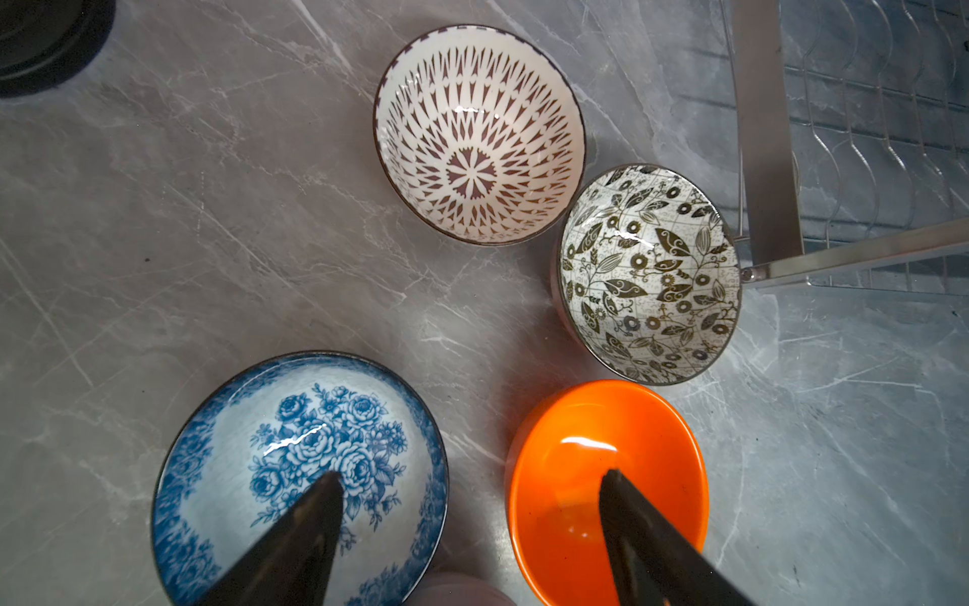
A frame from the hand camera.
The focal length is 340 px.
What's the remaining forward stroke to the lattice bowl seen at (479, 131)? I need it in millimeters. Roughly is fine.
180mm

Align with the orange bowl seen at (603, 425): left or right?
right

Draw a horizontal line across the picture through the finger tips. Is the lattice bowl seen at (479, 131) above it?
yes

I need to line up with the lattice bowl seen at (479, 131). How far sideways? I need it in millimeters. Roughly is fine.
right: 4mm

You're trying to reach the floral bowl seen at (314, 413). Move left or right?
left

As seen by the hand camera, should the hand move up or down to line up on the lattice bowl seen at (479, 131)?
up

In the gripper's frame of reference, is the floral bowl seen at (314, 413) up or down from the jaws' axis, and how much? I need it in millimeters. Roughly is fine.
down: 50mm

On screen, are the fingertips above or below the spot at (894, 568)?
above

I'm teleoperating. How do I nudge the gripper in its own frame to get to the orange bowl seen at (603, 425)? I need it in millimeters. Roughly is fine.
right: 76mm; down: 64mm; forward: 83mm

